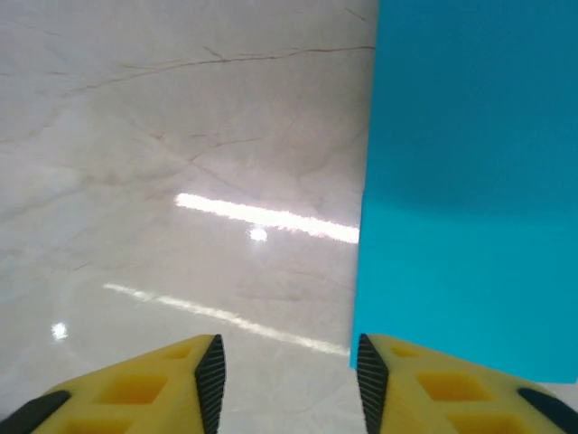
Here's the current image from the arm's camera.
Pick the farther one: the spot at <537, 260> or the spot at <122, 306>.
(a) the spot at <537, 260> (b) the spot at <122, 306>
(b)
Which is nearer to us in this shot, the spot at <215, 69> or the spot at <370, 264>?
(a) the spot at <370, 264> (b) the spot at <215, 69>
(b)
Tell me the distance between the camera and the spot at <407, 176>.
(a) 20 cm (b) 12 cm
(b)
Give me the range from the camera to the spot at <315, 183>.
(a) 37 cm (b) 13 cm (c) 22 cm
(b)
